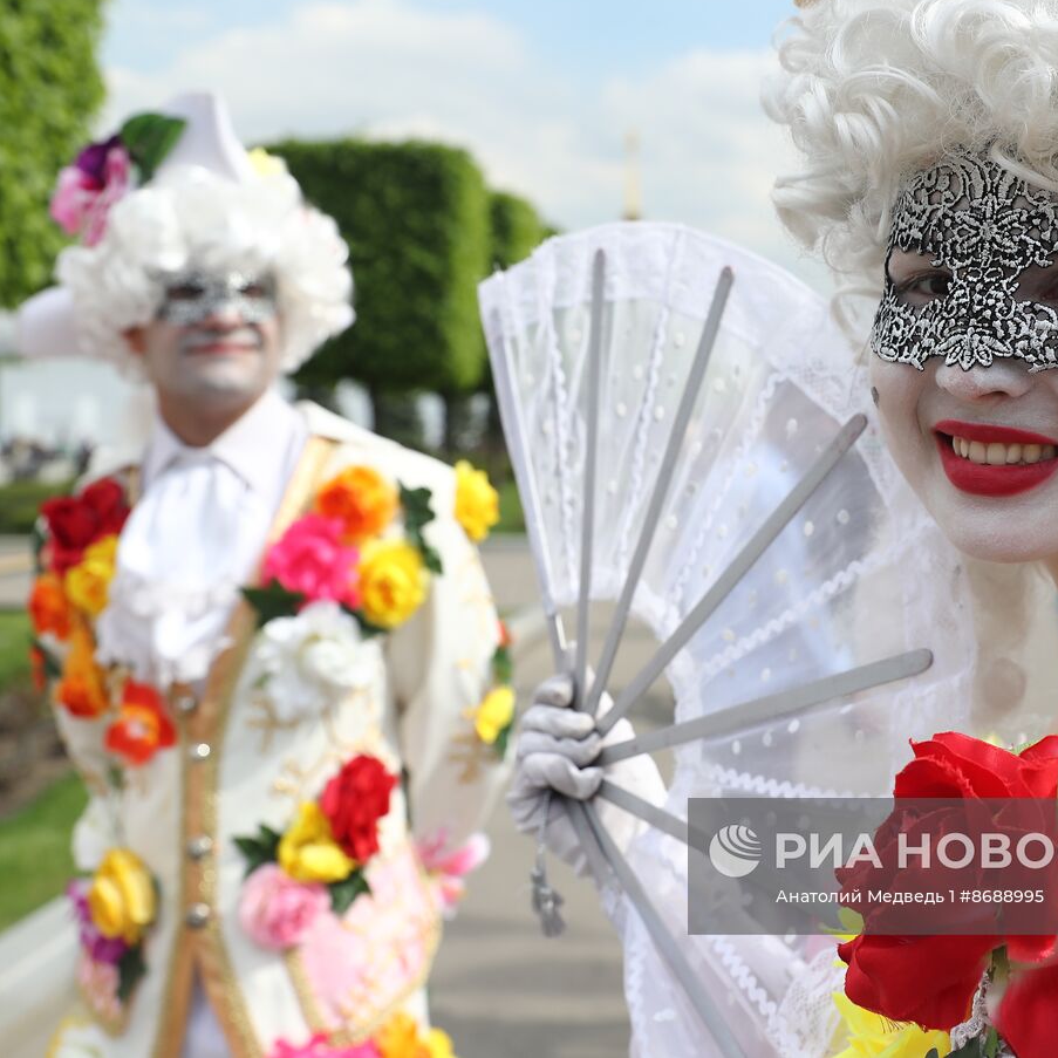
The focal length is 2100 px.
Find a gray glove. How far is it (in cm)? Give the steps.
Pixel: (573, 771)
Edge pixels: (543, 684), (588, 869)
Apparent size = √((588 − 543)² + (869 − 684)²) = 190 px
True size ≈ 10.6 cm
Depth = focal length × true size / apparent size = 2100 × 10.6 / 190 = 117.2 cm
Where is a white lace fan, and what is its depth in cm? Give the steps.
Pixel: (723, 571)
Edge pixels: (663, 230), (794, 1050)
Apparent size = √((794 − 663)² + (1050 − 230)²) = 830 px
True size ≈ 45.0 cm
Depth = focal length × true size / apparent size = 2100 × 45.0 / 830 = 113.9 cm
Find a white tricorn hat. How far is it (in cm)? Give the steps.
Pixel: (198, 184)
Edge pixels: (18, 312), (315, 210)
Apparent size = √((315 − 18)² + (312 − 210)²) = 314 px
True size ≈ 25.9 cm
Depth = focal length × true size / apparent size = 2100 × 25.9 / 314 = 173.2 cm
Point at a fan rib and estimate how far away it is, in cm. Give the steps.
Pixel: (589, 482)
Edge pixels: (580, 709), (600, 250)
Apparent size = √((600 − 580)² + (709 − 250)²) = 459 px
True size ≈ 25.8 cm
Depth = focal length × true size / apparent size = 2100 × 25.8 / 459 = 118.0 cm
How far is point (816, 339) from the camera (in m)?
1.14
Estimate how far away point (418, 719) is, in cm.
164.8
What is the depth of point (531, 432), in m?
1.23
